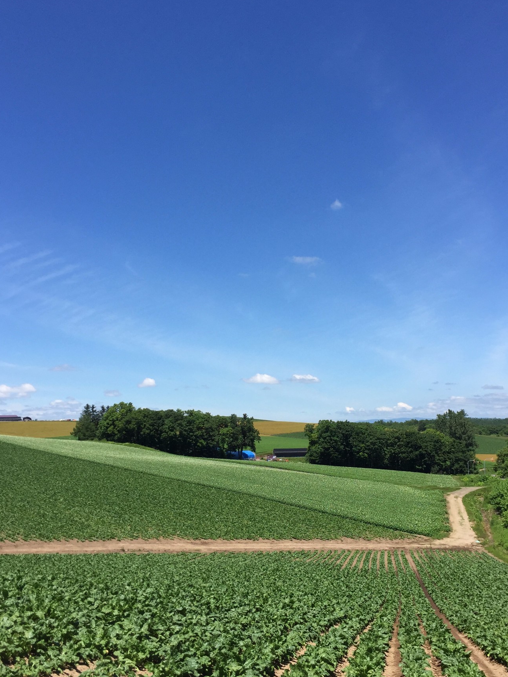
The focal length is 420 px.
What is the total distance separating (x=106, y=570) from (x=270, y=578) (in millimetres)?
8641

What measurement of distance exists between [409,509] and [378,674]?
166 feet

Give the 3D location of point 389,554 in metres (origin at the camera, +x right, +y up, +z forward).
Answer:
(12.16, -19.69, 36.83)

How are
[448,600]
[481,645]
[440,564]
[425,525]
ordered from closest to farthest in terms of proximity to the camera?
[481,645], [448,600], [440,564], [425,525]

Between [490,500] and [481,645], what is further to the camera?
[490,500]

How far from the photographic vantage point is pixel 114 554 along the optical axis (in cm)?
2860

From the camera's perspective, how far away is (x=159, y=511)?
41601mm

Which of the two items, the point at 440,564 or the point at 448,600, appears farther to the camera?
the point at 440,564

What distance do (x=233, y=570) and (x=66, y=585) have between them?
1195 centimetres

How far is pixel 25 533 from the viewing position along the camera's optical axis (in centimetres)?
3233

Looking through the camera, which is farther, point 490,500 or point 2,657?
point 490,500

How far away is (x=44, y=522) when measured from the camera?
35.0 meters

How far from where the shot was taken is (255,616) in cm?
1390

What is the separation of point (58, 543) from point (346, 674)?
92.6 ft

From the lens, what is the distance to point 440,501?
210 ft

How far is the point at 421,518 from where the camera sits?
169ft

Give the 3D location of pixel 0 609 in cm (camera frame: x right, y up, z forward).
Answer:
(-656, -712, 1080)

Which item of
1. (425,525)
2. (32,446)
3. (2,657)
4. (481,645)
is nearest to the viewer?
(2,657)

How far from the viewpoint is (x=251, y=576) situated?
74.2 feet

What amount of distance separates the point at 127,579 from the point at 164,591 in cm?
322

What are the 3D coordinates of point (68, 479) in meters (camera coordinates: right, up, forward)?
(-21.90, -17.06, 49.84)

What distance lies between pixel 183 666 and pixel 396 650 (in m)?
9.12

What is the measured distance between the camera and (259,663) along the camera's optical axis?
9.79 metres
